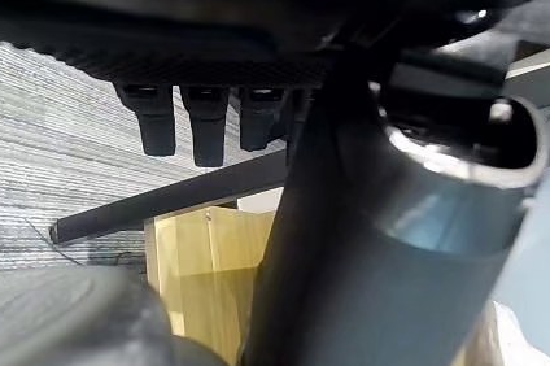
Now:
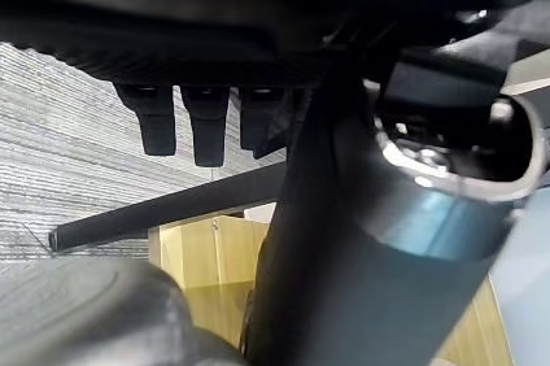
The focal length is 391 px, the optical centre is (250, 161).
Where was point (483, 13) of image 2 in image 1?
on the gripper
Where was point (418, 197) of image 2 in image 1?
moved
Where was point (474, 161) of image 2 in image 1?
on the gripper
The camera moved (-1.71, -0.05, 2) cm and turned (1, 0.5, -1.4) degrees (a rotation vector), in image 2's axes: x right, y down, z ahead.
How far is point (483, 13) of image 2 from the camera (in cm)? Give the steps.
Same point in image 1: it moves with the camera, so can't triangulate
Estimated depth ≈ 5.6 cm
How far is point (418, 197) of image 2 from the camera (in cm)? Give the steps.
Same point in image 1: it moved, so can't triangulate
Estimated depth ≈ 5.8 cm
